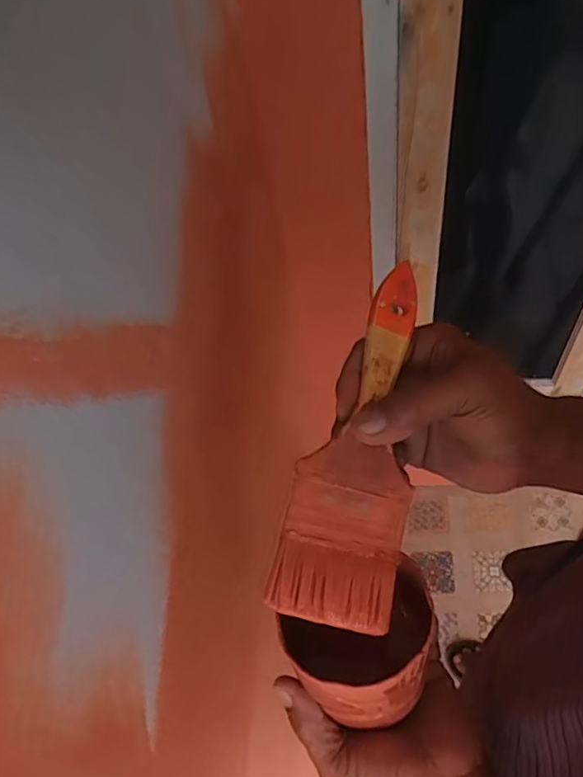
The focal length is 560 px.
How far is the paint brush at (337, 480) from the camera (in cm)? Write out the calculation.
Edges: (397, 264), (335, 629)
Real size across the line of sight ~ 19.9 cm
Size in pixels = sqrt((397 - 335)**2 + (629 - 264)**2) = 370 px
Depth = focal length * real size / size in pixels = 560 * 19.9 / 370 = 30.1 cm
